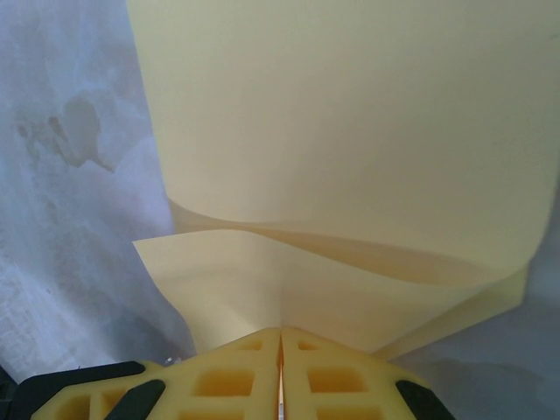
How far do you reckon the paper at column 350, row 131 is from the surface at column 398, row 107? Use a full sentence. As the crow flies, the paper at column 350, row 131 to the surface at column 398, row 107 is 1.1 centimeters.
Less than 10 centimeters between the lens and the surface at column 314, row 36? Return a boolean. True
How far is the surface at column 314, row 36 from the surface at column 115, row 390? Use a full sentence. The actual distance between the surface at column 314, row 36 and the surface at column 115, row 390 is close to 12.4 centimeters.
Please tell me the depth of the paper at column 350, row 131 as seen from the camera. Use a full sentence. From the lens, the paper at column 350, row 131 is about 7.1 centimeters away.
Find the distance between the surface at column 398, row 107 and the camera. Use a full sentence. Looking through the camera, the surface at column 398, row 107 is about 6.4 centimeters away.
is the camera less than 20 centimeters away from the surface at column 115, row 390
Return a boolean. True
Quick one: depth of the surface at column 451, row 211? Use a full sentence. Looking through the camera, the surface at column 451, row 211 is about 6.4 centimeters away.
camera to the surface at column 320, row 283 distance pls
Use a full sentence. Along the camera's viewing axis, the surface at column 320, row 283 is 8.6 centimeters out.
